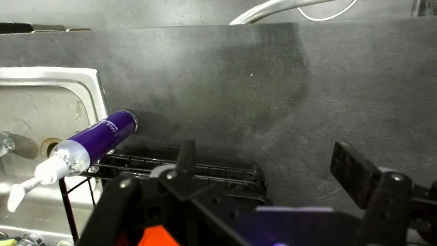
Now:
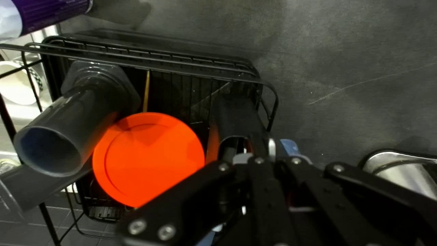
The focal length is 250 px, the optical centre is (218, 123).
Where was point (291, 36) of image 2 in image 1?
[292, 144]
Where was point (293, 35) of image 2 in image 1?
[294, 143]
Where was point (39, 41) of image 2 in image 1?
hidden
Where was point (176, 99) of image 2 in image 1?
hidden
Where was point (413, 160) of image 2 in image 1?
out of view
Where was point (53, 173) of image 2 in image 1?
out of view
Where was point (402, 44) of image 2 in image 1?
[395, 148]
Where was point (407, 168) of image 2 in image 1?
out of view
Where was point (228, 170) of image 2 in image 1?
on the gripper
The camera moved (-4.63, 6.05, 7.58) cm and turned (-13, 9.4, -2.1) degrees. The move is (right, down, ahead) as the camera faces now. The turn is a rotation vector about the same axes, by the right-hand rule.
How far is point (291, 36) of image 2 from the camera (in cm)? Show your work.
Match in image 1: (292, 144)
Lens distortion: small
With the camera's turn undone = (292, 144) rotated by (13, -9.4, 2.1) degrees = (249, 89)
Disparity in y = 89 - 36 = 53 px
Pixels from centre = 89 - 123 = -34 px
Depth = (focal length × move down - pixels from centre × move ahead) / disparity = (250 × 6.05 - (-34) × 7.58) / 53 = (1512.5 - (-257.72)) / 53 = 1770.22 / 53 = 33.4 cm
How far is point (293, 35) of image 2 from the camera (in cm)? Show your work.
Match in image 1: (294, 143)
Lens distortion: small
With the camera's turn undone = (294, 143) rotated by (13, -9.4, 2.1) degrees = (251, 88)
Disparity in y = 88 - 35 = 53 px
Pixels from centre = 88 - 123 = -35 px
Depth = (focal length × move down - pixels from centre × move ahead) / disparity = (250 × 6.05 - (-35) × 7.58) / 53 = (1512.5 - (-265.3)) / 53 = 1777.8 / 53 = 33.5 cm
